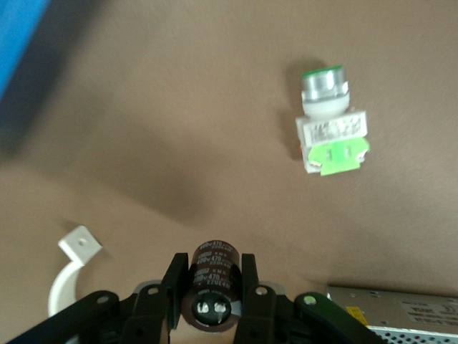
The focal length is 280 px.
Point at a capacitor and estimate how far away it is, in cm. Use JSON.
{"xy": [213, 282], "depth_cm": 13.2}
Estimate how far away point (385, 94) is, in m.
0.183
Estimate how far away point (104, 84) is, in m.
0.190
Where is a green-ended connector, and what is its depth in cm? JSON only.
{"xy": [330, 132], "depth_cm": 16.3}
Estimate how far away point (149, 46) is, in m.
0.181
